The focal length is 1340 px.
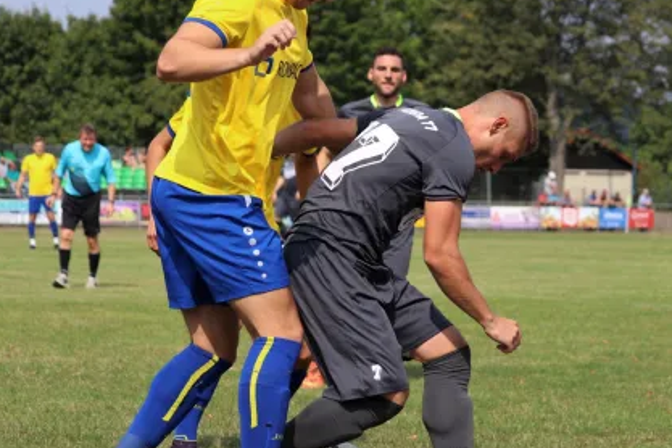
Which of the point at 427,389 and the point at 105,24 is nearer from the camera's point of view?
the point at 427,389

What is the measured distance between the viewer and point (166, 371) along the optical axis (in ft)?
17.6

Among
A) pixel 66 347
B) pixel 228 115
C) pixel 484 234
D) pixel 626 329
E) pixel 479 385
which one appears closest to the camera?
pixel 228 115

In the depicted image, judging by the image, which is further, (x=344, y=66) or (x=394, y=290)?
(x=344, y=66)

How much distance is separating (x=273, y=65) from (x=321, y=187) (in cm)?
55

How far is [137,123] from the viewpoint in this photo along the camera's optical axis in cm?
6694

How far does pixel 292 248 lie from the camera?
5211 millimetres

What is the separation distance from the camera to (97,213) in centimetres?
1824

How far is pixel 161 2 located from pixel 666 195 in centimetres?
2905

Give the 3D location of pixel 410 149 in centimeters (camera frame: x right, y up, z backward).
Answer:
(28, 28, -506)

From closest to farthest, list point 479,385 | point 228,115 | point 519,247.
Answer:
point 228,115 → point 479,385 → point 519,247

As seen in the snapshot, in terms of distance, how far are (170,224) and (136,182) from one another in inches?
1957

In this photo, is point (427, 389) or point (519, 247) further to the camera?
point (519, 247)

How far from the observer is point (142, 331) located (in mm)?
12451

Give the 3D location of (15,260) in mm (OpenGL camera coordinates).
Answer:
(-5889, -666, -24700)

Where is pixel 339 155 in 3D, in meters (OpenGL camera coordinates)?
(0.01, 0.27, -5.29)

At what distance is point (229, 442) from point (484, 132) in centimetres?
261

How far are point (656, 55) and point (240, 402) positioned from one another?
62635mm

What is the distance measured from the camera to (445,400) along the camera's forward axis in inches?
209

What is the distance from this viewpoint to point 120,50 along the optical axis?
68936 millimetres

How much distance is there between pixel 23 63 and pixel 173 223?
254ft

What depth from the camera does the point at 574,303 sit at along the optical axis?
16669 mm

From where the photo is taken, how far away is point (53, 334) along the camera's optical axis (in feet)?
38.9
